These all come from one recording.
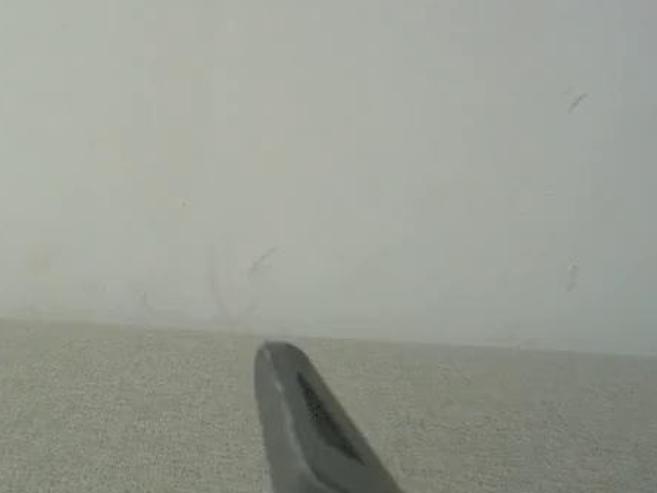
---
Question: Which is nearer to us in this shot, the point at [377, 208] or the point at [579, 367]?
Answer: The point at [579, 367] is closer.

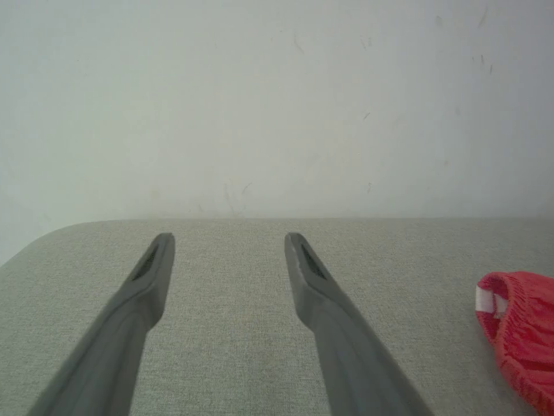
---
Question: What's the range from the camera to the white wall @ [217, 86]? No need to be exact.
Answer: I'd say 44 centimetres.

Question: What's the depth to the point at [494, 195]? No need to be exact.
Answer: 58 centimetres from the camera.

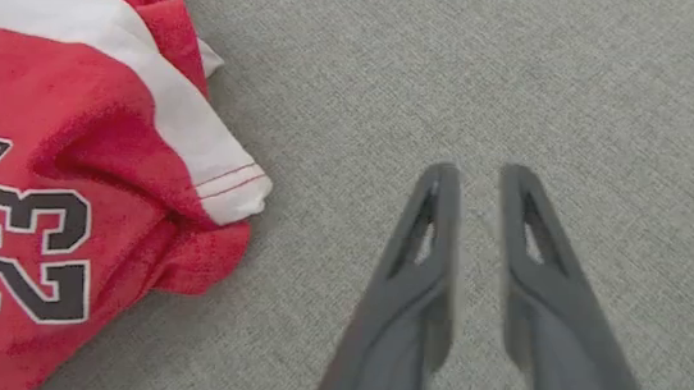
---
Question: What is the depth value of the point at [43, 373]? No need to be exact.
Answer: 21 centimetres or so.

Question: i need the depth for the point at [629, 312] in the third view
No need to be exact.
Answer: Roughly 21 centimetres from the viewpoint.

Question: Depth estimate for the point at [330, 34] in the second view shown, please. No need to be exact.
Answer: Estimated at 41 centimetres.

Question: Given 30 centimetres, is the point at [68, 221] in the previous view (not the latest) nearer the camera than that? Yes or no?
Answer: no

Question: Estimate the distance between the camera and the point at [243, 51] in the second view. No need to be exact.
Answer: Depth: 41 centimetres.

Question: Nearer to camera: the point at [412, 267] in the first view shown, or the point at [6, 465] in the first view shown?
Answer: It looks like the point at [6, 465] in the first view shown is nearer.

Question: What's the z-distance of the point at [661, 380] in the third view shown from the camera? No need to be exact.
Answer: Roughly 20 centimetres.

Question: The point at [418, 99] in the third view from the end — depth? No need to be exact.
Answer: It's 52 centimetres away.

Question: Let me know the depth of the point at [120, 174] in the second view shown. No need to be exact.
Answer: Somewhere near 51 centimetres.

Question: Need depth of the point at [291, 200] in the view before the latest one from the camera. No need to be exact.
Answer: 56 centimetres or so.

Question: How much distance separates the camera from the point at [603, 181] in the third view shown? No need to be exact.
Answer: Roughly 23 centimetres from the viewpoint.

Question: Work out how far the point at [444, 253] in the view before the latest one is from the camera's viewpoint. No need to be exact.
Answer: About 33 centimetres from the camera.

